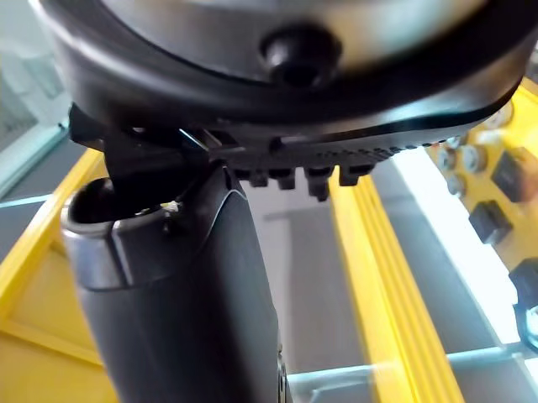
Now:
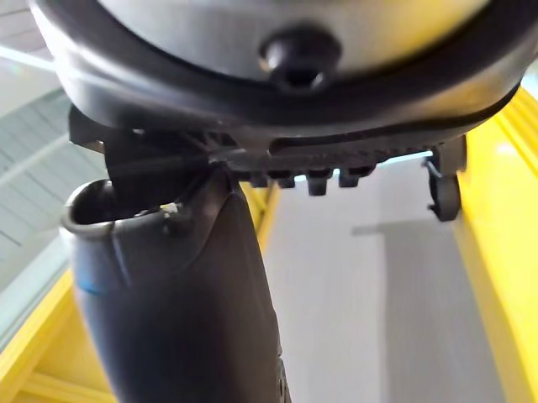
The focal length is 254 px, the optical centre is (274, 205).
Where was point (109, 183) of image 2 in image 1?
on the gripper
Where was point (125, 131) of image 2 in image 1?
on the gripper
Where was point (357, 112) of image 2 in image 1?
on the gripper
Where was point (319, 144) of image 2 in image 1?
on the gripper
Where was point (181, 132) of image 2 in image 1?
on the gripper
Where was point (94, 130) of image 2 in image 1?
on the gripper
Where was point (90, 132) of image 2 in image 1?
on the gripper
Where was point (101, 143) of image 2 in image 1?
on the gripper
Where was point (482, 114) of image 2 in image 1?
on the gripper
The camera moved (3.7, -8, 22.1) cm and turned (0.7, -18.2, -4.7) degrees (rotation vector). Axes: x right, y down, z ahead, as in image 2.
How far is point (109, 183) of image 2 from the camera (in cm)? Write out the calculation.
Match in image 1: it moves with the camera, so can't triangulate
Estimated depth ≈ 7.0 cm
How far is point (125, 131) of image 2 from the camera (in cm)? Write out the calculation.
Match in image 1: it moves with the camera, so can't triangulate
Estimated depth ≈ 6.6 cm
